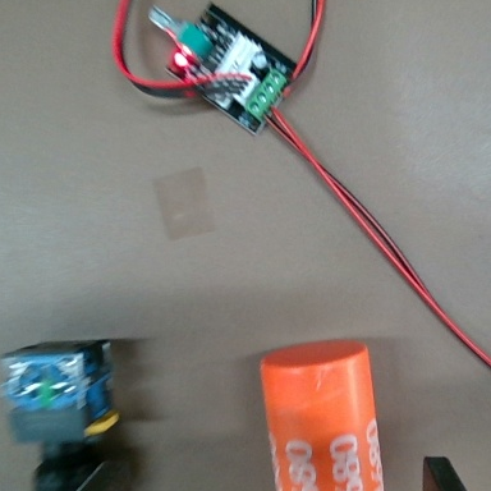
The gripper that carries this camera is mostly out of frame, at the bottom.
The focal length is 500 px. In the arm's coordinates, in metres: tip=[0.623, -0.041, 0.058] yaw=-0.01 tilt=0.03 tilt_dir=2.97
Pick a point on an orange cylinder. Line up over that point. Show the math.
Orange cylinder: pixel (325, 468)
Spot straight below the gripper: (286, 438)
Error right in the picture ≈ 0.015 m
Error up in the picture ≈ -0.011 m
Picture right, in the arm's axes = (cos(yaw), sin(yaw)) = (cos(-0.01), sin(-0.01)) = (1.000, -0.010)
Picture up, in the arm's axes = (-sin(yaw), cos(yaw)) = (0.010, 1.000)
Move = error right × picture right + error up × picture up = 0.015 × (1.000, -0.010) + (-0.011) × (0.010, 1.000) = (0.015, -0.011) m
New position = tip + move = (0.623, -0.041) + (0.015, -0.011) = (0.638, -0.052) m
Length of the move = √(0.015² + (-0.011)²) = 0.019 m
Lined up to begin with (within 0.02 m)? 0.019 < 0.02, so yes
